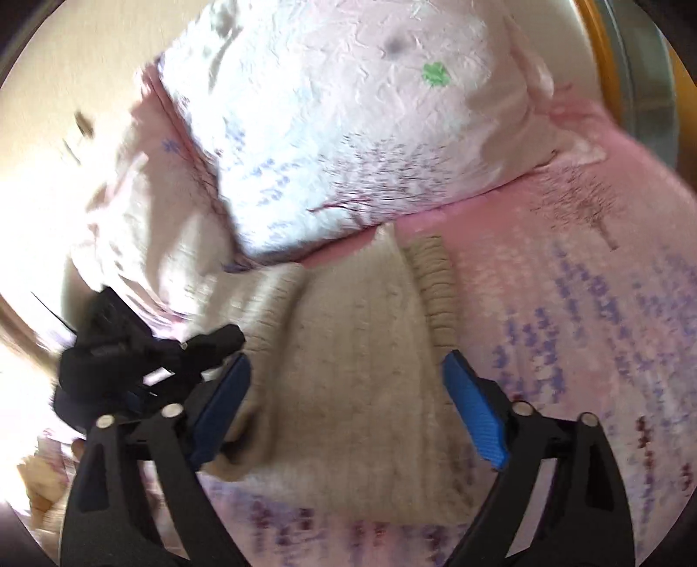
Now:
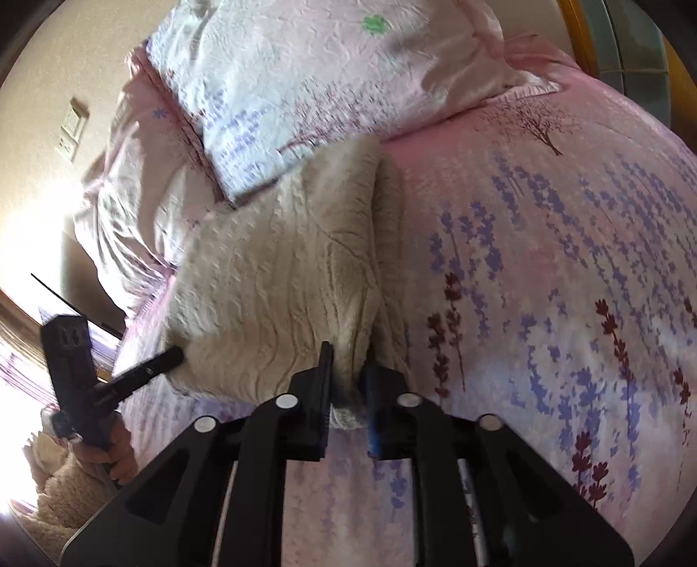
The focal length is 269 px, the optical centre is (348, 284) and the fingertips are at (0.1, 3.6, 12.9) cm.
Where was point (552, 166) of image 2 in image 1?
[609, 266]
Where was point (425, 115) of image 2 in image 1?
[478, 185]
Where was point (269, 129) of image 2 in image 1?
[301, 186]
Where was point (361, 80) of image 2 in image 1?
[416, 142]
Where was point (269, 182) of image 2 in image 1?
[296, 244]
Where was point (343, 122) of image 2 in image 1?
[390, 189]
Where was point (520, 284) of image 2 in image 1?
[580, 407]
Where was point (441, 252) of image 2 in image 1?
[506, 370]
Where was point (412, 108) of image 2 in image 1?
[467, 178]
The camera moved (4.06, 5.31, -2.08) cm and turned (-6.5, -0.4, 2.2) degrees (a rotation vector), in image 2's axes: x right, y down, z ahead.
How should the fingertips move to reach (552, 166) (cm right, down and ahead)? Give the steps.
In image 1: (609, 266)
Lens distortion: too large to triangulate
Estimated depth ≈ 14.2 cm
Right of the camera ≈ 15.2 cm
Down from the camera ≈ -8.8 cm
Offset = (right, down, depth) − fingertips = (15.2, -8.8, 14.2) − (0.1, 3.6, 12.9) = (15.1, -12.4, 1.3) cm
Between the fingers? no
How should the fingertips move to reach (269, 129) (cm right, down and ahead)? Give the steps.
In image 1: (301, 186)
Lens distortion: too large to triangulate
Estimated depth ≈ 25.8 cm
Right of the camera ≈ -9.0 cm
Down from the camera ≈ -17.6 cm
Offset = (right, down, depth) − fingertips = (-9.0, -17.6, 25.8) − (0.1, 3.6, 12.9) = (-9.1, -21.2, 12.9) cm
Between the fingers? no
